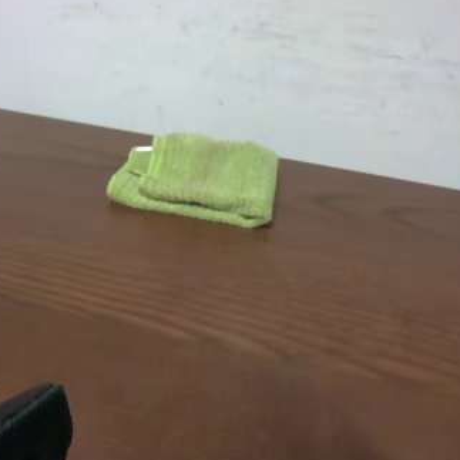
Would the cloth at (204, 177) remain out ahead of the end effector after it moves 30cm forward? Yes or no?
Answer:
Yes.
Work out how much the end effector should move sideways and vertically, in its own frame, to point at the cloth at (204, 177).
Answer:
It's 7.8cm left and 7.4cm down.
